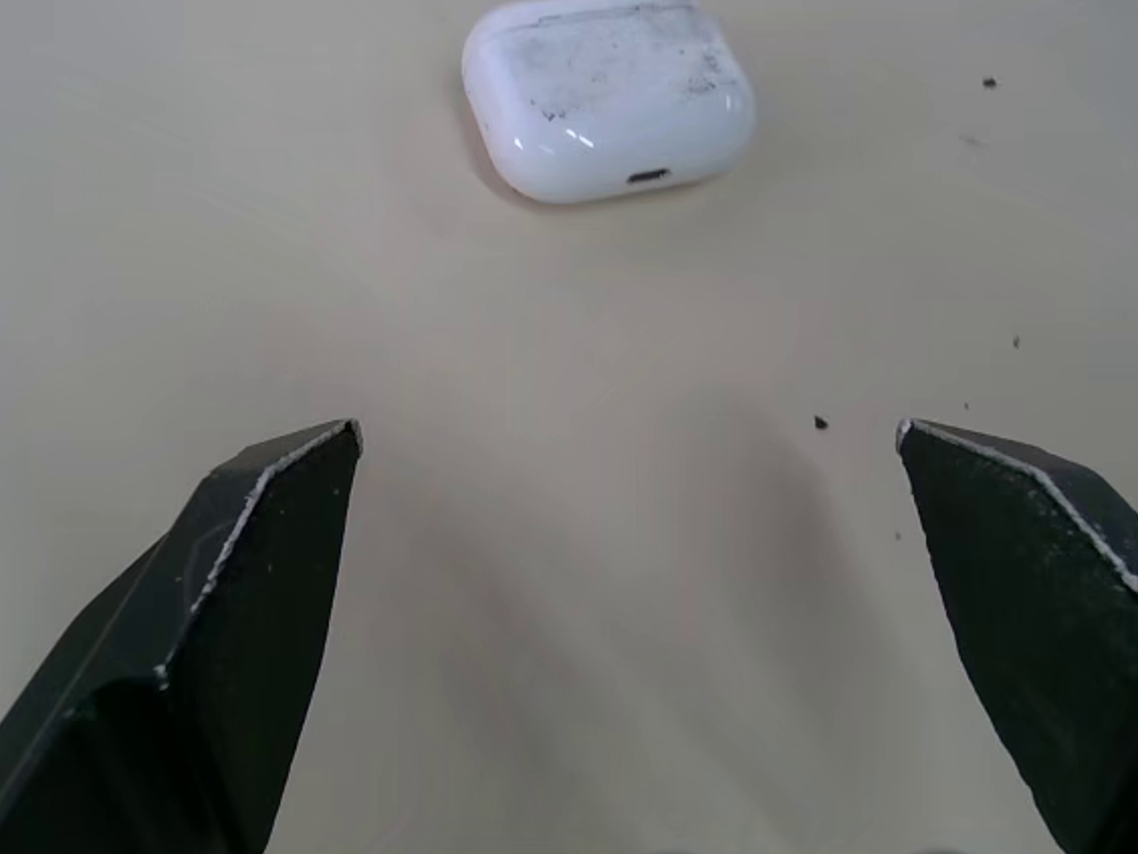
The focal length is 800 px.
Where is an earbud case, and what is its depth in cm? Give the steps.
Location: (608, 91)
Edge pixels: (475, 117), (740, 67)
Span in the image = sqrt((740 - 475)^2 + (117 - 67)^2) = 270 px
Physical span ≈ 4.9 cm
Depth = focal length * physical span / span in the image = 800 * 4.9 / 270 = 14.5 cm
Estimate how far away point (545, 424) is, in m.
0.121
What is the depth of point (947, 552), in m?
0.088
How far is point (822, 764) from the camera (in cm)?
9.9
